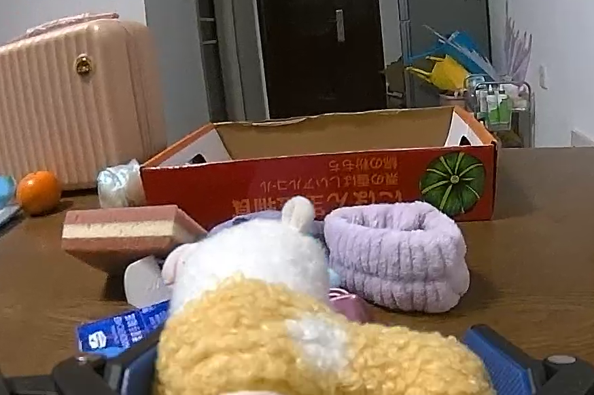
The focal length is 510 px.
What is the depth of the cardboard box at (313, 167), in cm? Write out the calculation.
Real span ~ 32.2 cm
Endpoints: (141, 173), (495, 162)
Apparent span = sqrt((495 - 141)**2 + (173 - 162)**2) = 354 px
Distance = focal length * real span / apparent span = 510 * 32.2 / 354 = 46.4 cm
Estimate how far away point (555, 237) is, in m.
0.393
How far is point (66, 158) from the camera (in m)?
0.639
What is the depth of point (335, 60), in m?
4.791
